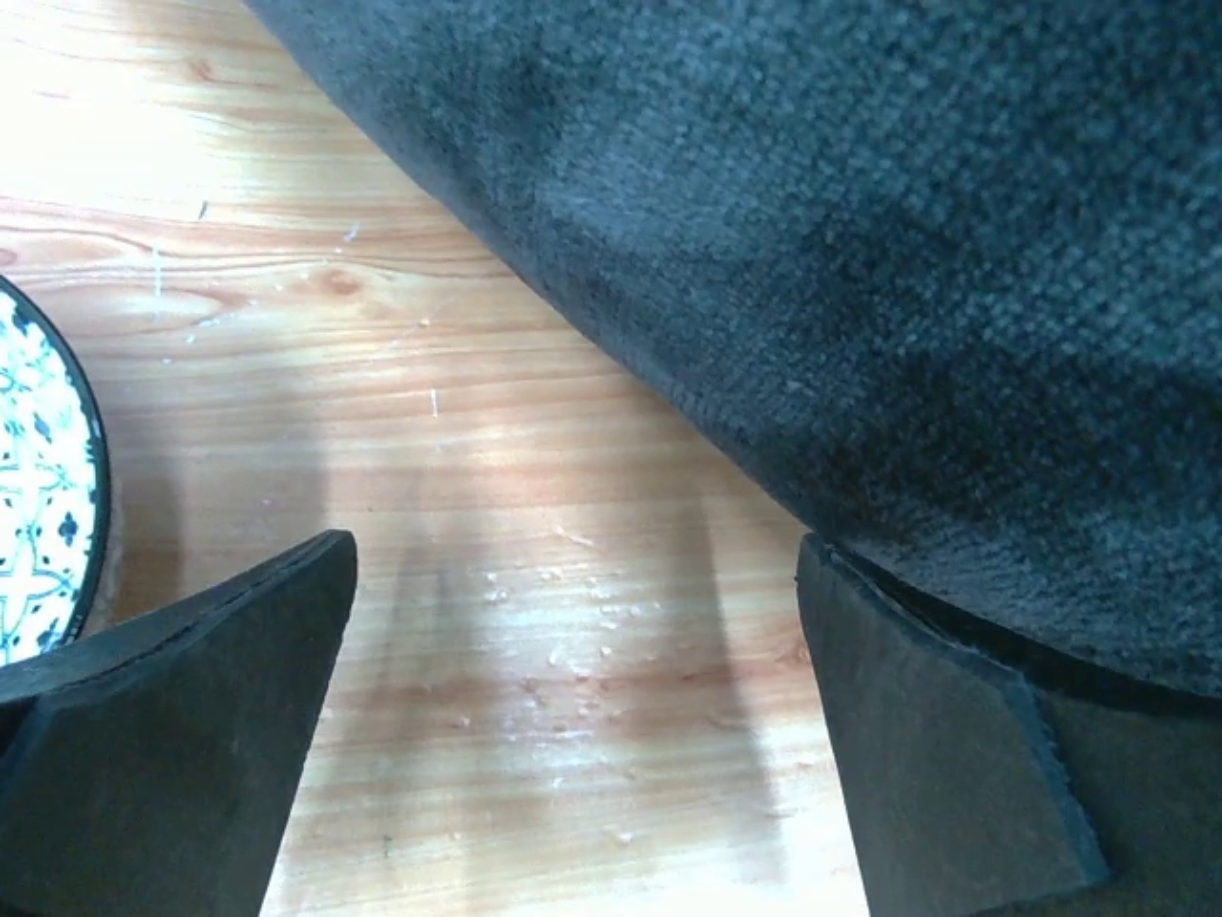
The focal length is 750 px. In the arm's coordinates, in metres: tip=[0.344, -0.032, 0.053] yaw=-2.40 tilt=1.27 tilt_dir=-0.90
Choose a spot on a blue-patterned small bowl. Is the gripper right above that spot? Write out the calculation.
Blue-patterned small bowl: at (35, 524)
Going straight down, the gripper lands at: (547, 592)
Gap right in the image ≈ -0.110 m
Gap up in the image ≈ 0.007 m
Image right, in the arm's axes = (cos(yaw), sin(yaw)) = (cos(-2.40), sin(-2.40)) = (-0.737, -0.675)
Image up, in the arm's axes = (-sin(yaw), cos(yaw)) = (0.675, -0.737)
Move = gap right · image right + gap up · image up = -0.110 · (-0.737, -0.675) + 0.007 · (0.675, -0.737) = (0.086, 0.069) m
New position = tip + move = (0.344, -0.032) + (0.086, 0.069) = (0.430, 0.037) m
Distance to move = √(0.086² + 0.069²) = 0.110 m
Lined up (within 0.02 m)? 0.110 ≥ 0.02, so no
